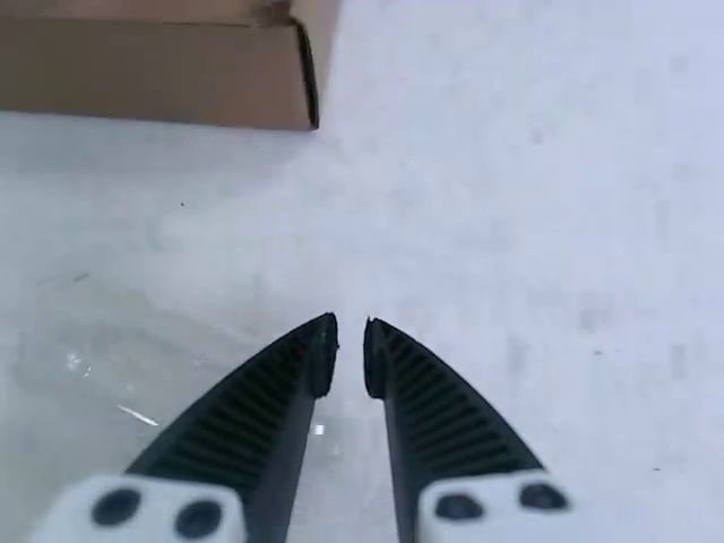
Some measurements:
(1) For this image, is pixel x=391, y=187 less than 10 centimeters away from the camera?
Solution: No.
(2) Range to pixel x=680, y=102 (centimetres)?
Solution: The camera is 21.9 centimeters from pixel x=680, y=102.
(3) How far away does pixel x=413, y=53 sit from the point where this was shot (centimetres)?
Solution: 22.8 centimeters from the camera.
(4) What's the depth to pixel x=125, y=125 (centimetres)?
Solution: About 21.3 centimeters from the camera.
